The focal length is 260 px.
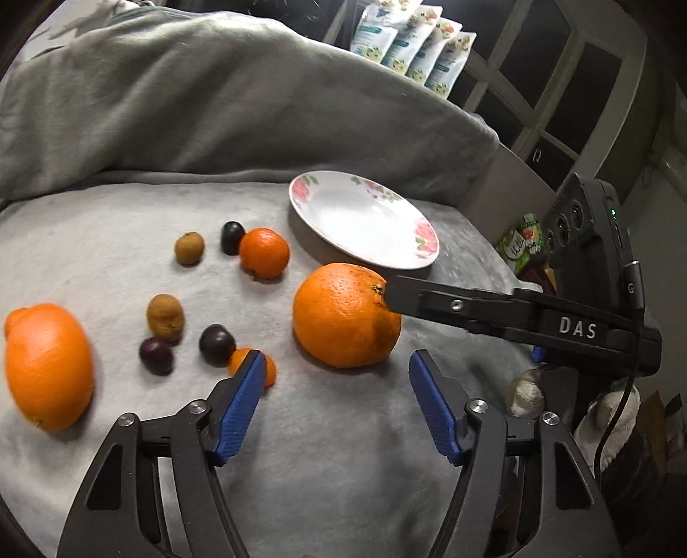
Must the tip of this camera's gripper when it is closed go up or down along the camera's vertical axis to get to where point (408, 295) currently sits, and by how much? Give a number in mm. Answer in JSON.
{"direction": "up", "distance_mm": 30}

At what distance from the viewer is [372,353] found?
0.16m

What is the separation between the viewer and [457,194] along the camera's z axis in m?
0.47

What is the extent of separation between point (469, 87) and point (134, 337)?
1674 millimetres

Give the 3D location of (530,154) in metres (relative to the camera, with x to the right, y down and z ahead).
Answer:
(1.440, -0.983, 1.407)

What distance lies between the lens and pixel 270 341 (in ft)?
0.56

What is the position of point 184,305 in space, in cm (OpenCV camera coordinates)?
(-10.8, 1.4, 16.4)

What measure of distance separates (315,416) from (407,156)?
0.38m

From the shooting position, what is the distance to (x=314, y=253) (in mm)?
248

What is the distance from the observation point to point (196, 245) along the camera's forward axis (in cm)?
18.4

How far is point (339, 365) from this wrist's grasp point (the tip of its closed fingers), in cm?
3.4

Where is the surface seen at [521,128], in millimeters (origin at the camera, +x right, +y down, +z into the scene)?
(1336, -1143, 1319)

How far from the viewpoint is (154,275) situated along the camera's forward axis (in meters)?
0.17

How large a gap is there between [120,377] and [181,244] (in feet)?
0.36

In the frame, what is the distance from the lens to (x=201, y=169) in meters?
0.27

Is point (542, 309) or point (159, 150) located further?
point (159, 150)

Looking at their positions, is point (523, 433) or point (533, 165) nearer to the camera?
point (523, 433)

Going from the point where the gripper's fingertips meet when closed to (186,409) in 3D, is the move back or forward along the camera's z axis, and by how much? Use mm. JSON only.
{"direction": "back", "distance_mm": 61}

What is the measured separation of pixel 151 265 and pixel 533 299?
0.798ft

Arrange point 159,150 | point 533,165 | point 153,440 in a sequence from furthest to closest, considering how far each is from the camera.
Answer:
point 533,165 → point 159,150 → point 153,440

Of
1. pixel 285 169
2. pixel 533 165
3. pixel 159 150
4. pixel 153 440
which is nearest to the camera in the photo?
pixel 153 440

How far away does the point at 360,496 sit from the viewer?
0.11m

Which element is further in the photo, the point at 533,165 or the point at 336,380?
the point at 533,165

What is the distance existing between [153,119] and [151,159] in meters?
0.06

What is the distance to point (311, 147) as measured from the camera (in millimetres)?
309

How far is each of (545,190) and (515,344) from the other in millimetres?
676

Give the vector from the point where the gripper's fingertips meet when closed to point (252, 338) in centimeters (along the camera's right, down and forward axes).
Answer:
(-5.7, 0.1, 3.7)
